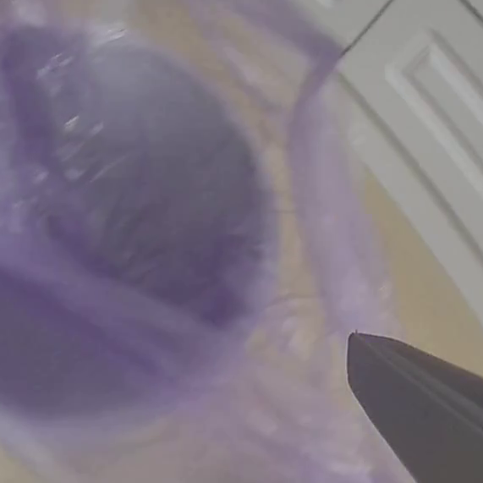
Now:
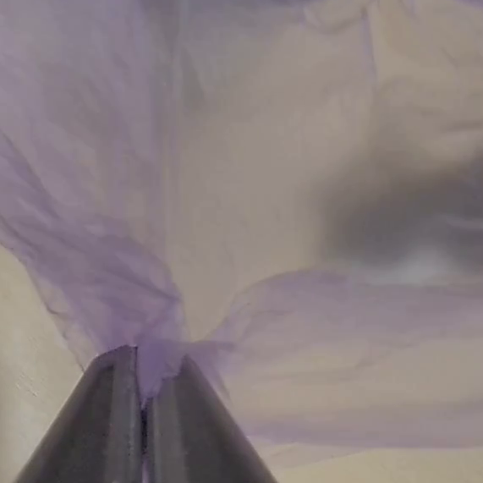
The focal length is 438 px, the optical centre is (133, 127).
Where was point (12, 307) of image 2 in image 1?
out of view
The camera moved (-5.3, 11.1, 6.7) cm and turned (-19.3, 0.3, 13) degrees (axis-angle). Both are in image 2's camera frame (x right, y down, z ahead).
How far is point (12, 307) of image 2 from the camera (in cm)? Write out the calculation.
In image 1: out of view, so can't triangulate
Depth: about 30.7 cm
